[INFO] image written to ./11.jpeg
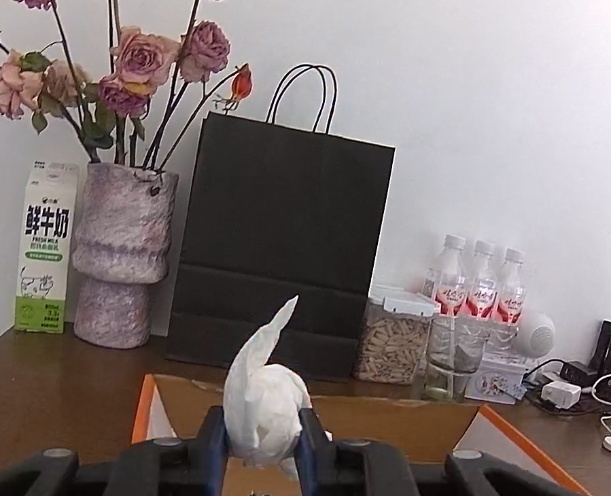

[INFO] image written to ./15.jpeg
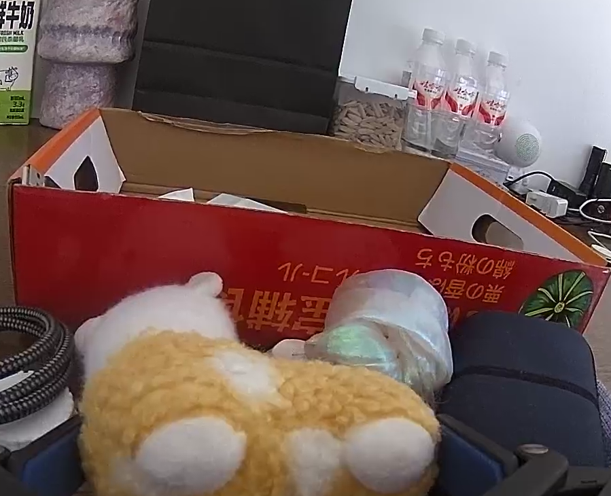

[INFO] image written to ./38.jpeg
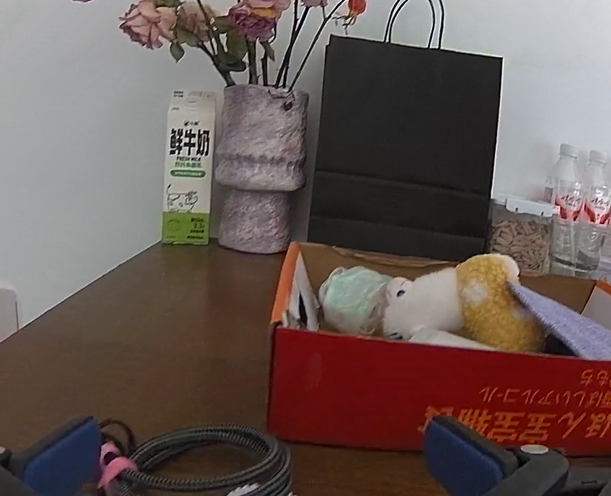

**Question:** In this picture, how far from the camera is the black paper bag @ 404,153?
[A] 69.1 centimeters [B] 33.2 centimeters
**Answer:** [A]

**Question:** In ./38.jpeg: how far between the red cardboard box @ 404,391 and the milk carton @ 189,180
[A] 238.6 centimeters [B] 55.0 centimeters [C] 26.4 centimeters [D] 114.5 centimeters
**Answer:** [B]

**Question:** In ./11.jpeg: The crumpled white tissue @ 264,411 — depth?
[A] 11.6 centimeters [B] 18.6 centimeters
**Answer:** [A]

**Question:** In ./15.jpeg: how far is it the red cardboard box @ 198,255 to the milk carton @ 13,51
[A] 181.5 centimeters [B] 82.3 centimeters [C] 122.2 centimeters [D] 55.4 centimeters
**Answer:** [D]

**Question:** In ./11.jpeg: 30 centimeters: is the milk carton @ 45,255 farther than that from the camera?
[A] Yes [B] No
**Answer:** [A]

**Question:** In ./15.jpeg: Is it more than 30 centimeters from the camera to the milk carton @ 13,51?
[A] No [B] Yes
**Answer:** [B]

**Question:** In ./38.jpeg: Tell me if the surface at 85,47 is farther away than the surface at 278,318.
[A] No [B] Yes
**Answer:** [B]

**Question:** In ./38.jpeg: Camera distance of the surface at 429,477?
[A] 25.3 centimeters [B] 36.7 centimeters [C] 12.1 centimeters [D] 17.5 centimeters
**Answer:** [A]

